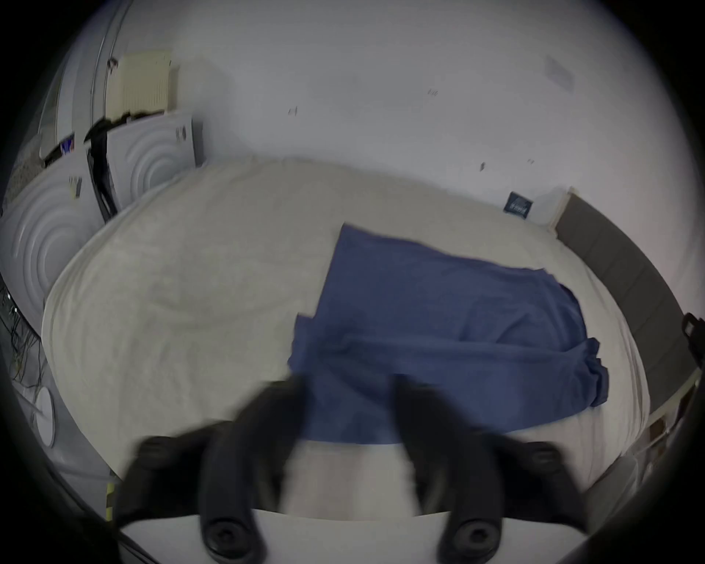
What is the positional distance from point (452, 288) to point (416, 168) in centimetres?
82.2

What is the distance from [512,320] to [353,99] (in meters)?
1.045

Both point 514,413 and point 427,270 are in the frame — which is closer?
point 514,413

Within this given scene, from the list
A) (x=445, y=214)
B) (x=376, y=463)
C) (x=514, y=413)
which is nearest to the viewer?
(x=376, y=463)

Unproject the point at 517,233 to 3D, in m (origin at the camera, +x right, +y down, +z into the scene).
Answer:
(0.645, -0.195, 0.639)

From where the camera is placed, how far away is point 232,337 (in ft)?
0.715

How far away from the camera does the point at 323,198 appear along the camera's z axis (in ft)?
1.742

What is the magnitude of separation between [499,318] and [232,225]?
545 millimetres

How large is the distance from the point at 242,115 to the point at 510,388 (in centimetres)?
146.2

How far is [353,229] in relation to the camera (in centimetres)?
41.5

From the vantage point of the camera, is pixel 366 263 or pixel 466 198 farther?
pixel 466 198

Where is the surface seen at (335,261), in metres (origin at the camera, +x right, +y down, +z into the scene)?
(-0.029, -0.034, 0.337)

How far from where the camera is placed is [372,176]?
0.782 m

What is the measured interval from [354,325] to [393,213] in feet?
1.195

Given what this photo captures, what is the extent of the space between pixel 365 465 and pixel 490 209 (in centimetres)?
105.0

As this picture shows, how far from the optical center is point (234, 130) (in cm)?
84.8

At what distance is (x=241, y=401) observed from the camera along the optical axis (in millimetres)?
170

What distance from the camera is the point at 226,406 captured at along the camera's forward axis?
16.2 cm

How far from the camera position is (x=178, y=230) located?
0.348 m

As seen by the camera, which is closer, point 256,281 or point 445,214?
point 256,281

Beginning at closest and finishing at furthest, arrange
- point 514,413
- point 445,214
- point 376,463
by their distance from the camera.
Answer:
point 376,463, point 514,413, point 445,214

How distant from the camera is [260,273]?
11.76 inches

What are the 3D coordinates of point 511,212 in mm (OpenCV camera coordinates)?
(904, -406, 925)
